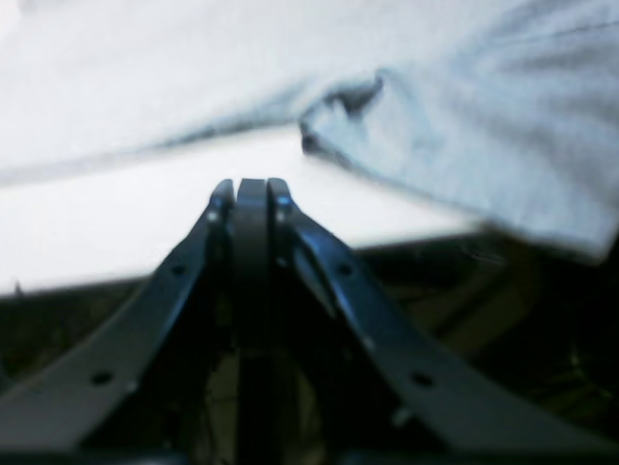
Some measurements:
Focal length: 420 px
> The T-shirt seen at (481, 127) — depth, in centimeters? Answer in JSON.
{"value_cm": 25.0}
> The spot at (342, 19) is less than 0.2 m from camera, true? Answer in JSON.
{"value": false}
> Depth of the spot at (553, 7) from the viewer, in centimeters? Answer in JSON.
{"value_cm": 31.2}
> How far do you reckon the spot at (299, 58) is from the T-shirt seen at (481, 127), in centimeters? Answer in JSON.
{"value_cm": 14.8}
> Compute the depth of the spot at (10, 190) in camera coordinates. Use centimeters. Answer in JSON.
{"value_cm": 28.5}
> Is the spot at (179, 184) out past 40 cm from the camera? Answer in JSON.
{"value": false}
